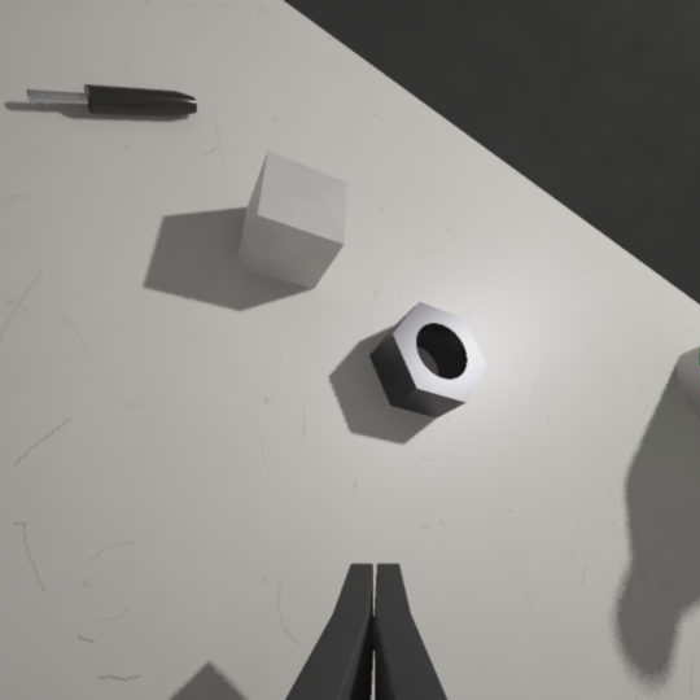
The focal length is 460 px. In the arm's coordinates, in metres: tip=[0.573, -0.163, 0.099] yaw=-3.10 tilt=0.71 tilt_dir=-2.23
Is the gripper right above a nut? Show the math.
Nut: at (446, 353)
Spot straight below the gripper: (333, 606)
Error right in the image ≈ 0.043 m
Error up in the image ≈ 0.093 m
Image right, in the arm's axes = (cos(yaw), sin(yaw)) = (cos(-3.10), sin(-3.10)) = (-0.999, -0.042)
Image up, in the arm's axes = (-sin(yaw), cos(yaw)) = (0.042, -0.999)
Move = error right × image right + error up × image up = 0.043 × (-0.999, -0.042) + 0.093 × (0.042, -0.999) = (-0.039, -0.095) m
Goal = tip + move = (0.573, -0.163) + (-0.039, -0.095) = (0.534, -0.258) m
Distance to move = √((-0.039)² + (-0.095)²) = 0.103 m
Lined up (within 0.02 m)? 0.103 ≥ 0.02, so no
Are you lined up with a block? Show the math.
Block: at (293, 222)
Spot straight below the gripper: (333, 606)
Error right in the image ≈ -0.033 m
Error up in the image ≈ 0.114 m
Image right, in the arm's axes = (cos(yaw), sin(yaw)) = (cos(-3.10), sin(-3.10)) = (-0.999, -0.042)
Image up, in the arm's axes = (-sin(yaw), cos(yaw)) = (0.042, -0.999)
Move = error right × image right + error up × image up = -0.033 × (-0.999, -0.042) + 0.114 × (0.042, -0.999) = (0.038, -0.113) m
Goal = tip + move = (0.573, -0.163) + (0.038, -0.113) = (0.611, -0.276) m
Distance to move = √(0.038² + (-0.113)²) = 0.119 m
Lined up (within 0.02 m)? 0.119 ≥ 0.02, so no
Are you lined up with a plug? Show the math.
Plug: at (121, 100)
Spot straight below the gripper: (333, 606)
Error right in the image ≈ -0.096 m
Error up in the image ≈ 0.165 m
Image right, in the arm's axes = (cos(yaw), sin(yaw)) = (cos(-3.10), sin(-3.10)) = (-0.999, -0.042)
Image up, in the arm's axes = (-sin(yaw), cos(yaw)) = (0.042, -0.999)
Move = error right × image right + error up × image up = -0.096 × (-0.999, -0.042) + 0.165 × (0.042, -0.999) = (0.103, -0.161) m
Goal = tip + move = (0.573, -0.163) + (0.103, -0.161) = (0.676, -0.324) m
Distance to move = √(0.103² + (-0.161)²) = 0.191 m
Lined up (within 0.02 m)? 0.191 ≥ 0.02, so no
